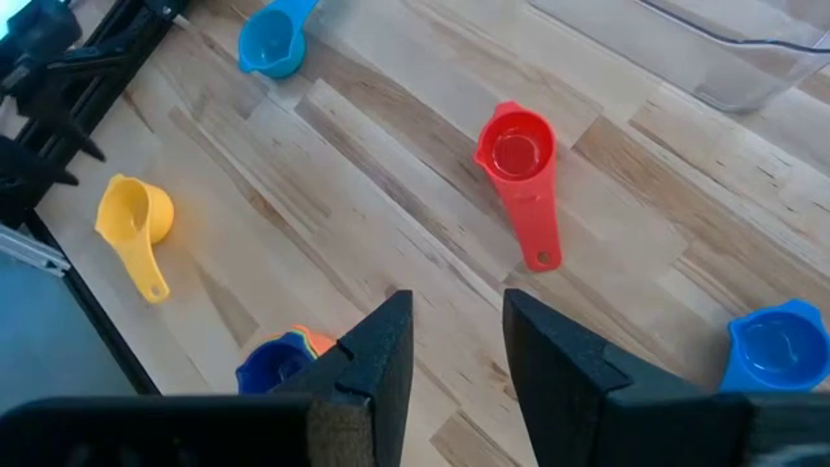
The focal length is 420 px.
<question>Which side edge of the image, left or right, would the small blue cup at (774, 344) reach if pushed sideways along the longest route out?
(A) right
(B) left</question>
<answer>B</answer>
<question>If I poke the left side of the red-pink cup at (520, 175), as seen in the image, does it move closer to the small blue cup at (774, 344)?
(A) yes
(B) no</question>
<answer>A</answer>
